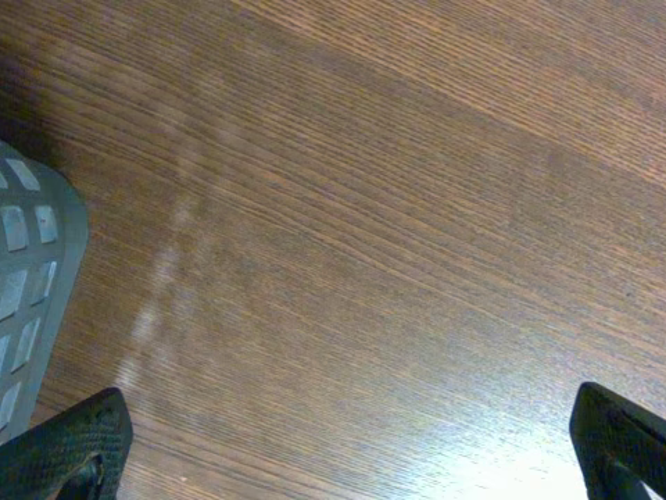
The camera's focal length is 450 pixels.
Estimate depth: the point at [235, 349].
27.5 centimeters

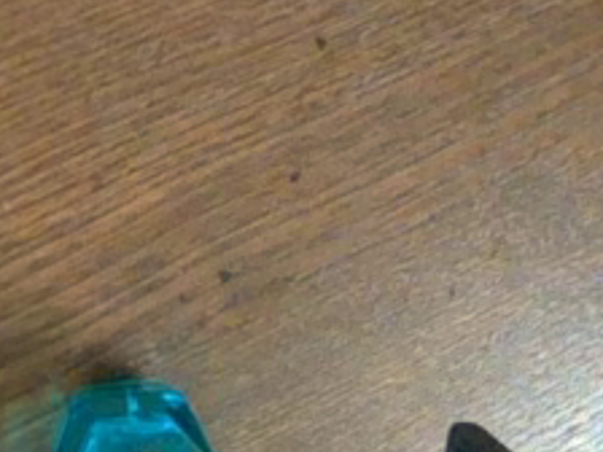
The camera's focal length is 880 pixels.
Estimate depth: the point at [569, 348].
23.7 centimeters

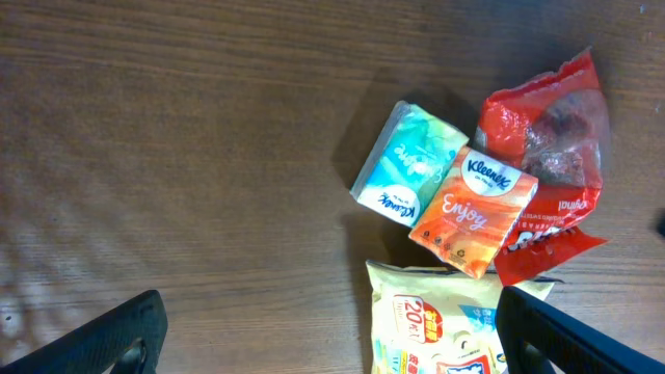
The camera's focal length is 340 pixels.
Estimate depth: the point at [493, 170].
21.9 centimeters

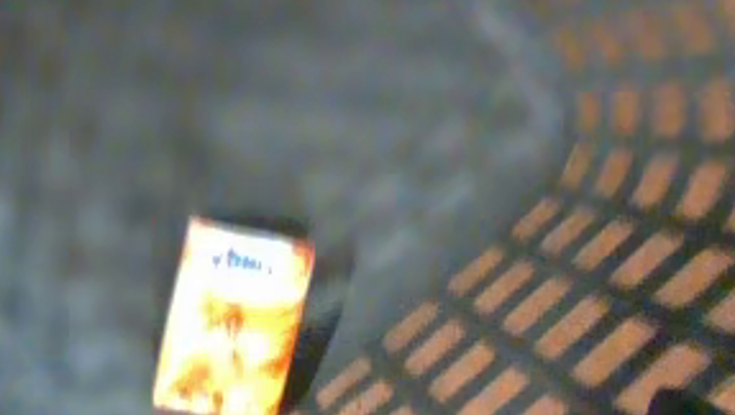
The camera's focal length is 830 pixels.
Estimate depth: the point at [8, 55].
31.9 centimeters

